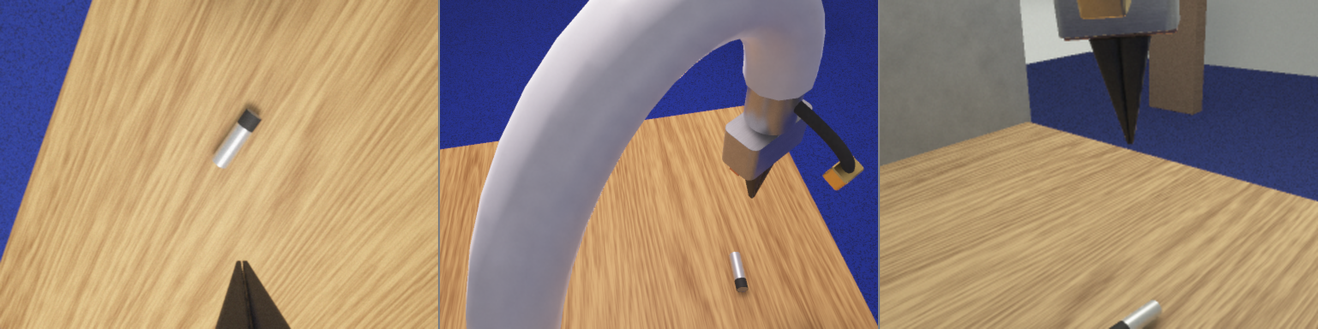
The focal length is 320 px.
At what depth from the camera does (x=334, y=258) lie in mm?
428

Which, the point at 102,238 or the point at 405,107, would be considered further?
the point at 102,238

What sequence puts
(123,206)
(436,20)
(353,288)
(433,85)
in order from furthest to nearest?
(353,288)
(123,206)
(433,85)
(436,20)

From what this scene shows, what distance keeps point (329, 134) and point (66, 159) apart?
0.316m

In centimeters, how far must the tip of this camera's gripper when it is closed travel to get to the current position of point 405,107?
29.5

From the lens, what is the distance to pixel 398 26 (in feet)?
1.055

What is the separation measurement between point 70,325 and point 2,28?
889mm

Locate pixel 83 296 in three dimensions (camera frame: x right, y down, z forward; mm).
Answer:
(-201, 194, 474)

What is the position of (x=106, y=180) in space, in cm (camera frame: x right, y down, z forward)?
(-14.1, 2.0, 40.1)

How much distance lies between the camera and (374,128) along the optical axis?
361 mm

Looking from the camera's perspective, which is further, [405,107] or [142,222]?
[142,222]

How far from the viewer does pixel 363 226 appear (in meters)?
0.409

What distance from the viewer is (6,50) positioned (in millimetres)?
969

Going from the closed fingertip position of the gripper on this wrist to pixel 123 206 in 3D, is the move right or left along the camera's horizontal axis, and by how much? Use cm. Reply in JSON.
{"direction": "left", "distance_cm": 13.3}

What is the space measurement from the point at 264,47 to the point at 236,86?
50mm

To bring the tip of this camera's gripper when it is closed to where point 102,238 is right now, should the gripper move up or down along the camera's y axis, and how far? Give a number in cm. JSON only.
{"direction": "down", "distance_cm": 5.1}

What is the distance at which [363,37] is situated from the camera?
0.327 meters

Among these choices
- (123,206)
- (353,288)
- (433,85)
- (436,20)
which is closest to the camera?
(436,20)

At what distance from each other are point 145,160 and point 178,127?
59 mm

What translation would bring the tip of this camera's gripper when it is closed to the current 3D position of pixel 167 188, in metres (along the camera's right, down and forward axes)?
(-0.076, -0.019, 0.244)

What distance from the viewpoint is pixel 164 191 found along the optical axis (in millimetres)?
403

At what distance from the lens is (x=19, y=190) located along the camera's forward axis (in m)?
1.146

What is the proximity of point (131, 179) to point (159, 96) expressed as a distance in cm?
11.1

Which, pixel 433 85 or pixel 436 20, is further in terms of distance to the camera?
pixel 433 85

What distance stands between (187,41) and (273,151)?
6.09 inches

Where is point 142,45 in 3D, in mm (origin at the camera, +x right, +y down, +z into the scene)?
(-81, -126, 340)

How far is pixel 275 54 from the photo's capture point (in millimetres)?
337
